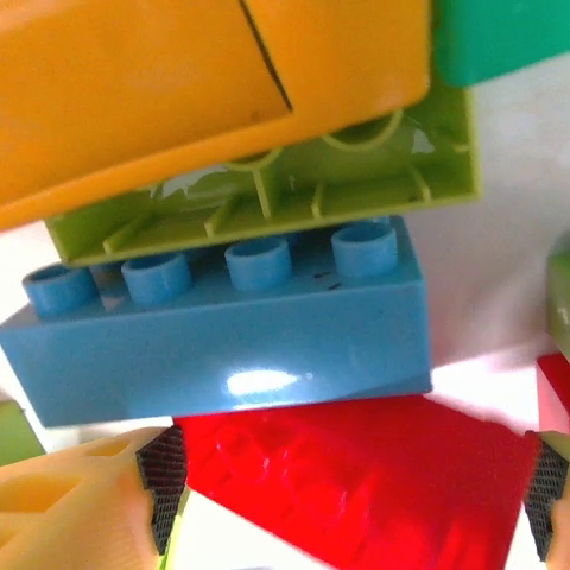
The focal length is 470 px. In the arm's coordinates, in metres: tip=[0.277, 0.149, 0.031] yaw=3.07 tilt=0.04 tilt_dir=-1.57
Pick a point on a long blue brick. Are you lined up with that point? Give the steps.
Long blue brick: at (219, 331)
Where the gripper would land: (353, 451)
Gap right in the image: about -0.020 m
Gap up in the image: about 0.036 m
Image right, in the arm's axes = (cos(yaw), sin(yaw)) = (cos(3.07), sin(3.07)) = (-0.997, 0.072)
Image up, in the arm's axes = (-sin(yaw), cos(yaw)) = (-0.072, -0.997)
Move = gap right * image right + gap up * image up = -0.020 * (-0.997, 0.072) + 0.036 * (-0.072, -0.997) = (0.017, -0.037) m
New position = tip + move = (0.277, 0.149) + (0.017, -0.037) = (0.294, 0.112) m
Length of the move = sqrt(0.017^2 + (-0.037)^2) = 0.041 m
Lined up (within 0.02 m)? 0.041 >= 0.02, so no
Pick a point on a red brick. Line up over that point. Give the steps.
Red brick: at (325, 445)
Where the gripper would land: (353, 451)
Gap right in the image: about -0.005 m
Gap up in the image: about 0.005 m
Image right, in the arm's axes = (cos(yaw), sin(yaw)) = (cos(3.07), sin(3.07)) = (-0.997, 0.072)
Image up, in the arm's axes = (-sin(yaw), cos(yaw)) = (-0.072, -0.997)
Move = gap right * image right + gap up * image up = -0.005 * (-0.997, 0.072) + 0.005 * (-0.072, -0.997) = (0.005, -0.005) m
New position = tip + move = (0.277, 0.149) + (0.005, -0.005) = (0.282, 0.144) m
Length of the move = sqrt(0.005^2 + (-0.005)^2) = 0.007 m
Lined up before the move (within 0.02 m)? 0.007 < 0.02, so yes
